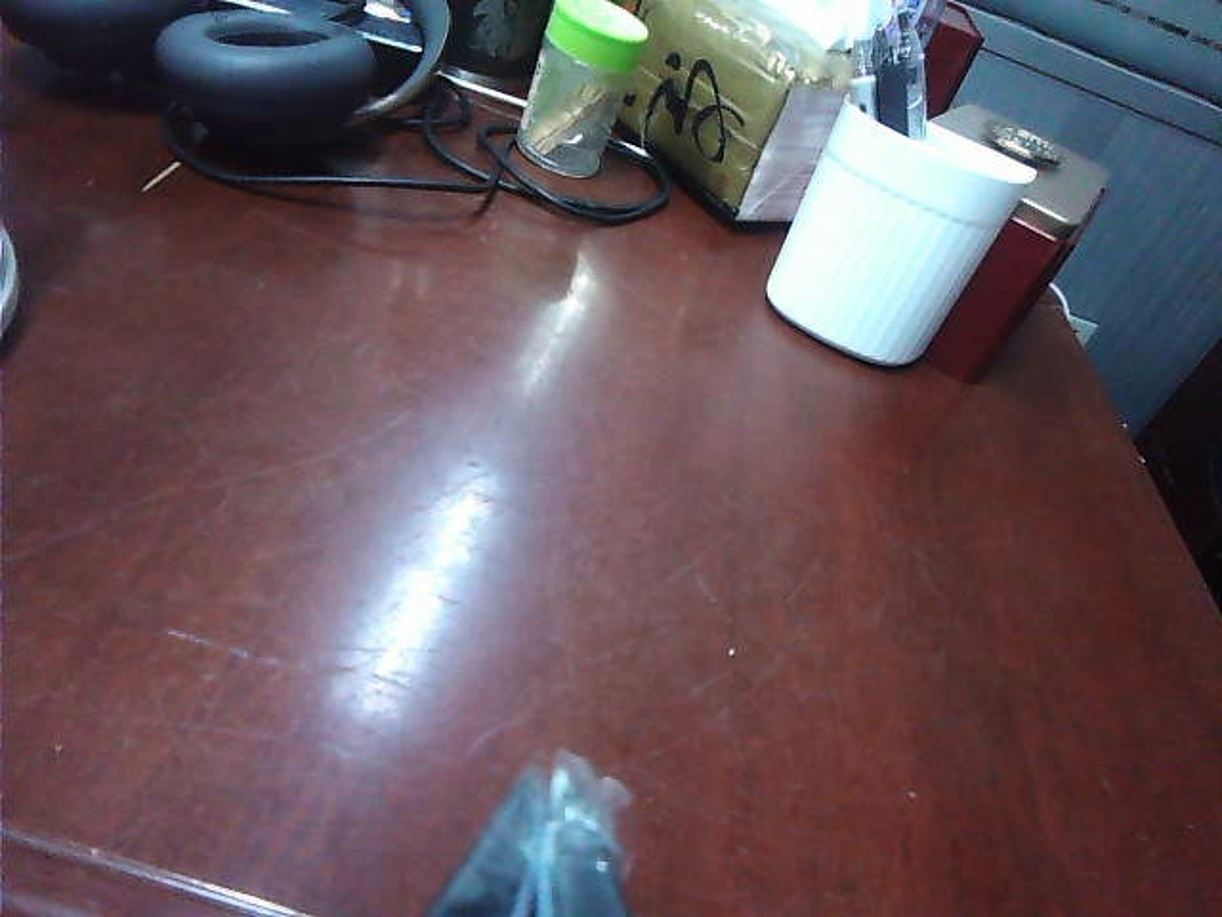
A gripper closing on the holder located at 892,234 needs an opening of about 3.4 in.
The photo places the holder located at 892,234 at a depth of 15.0 in.
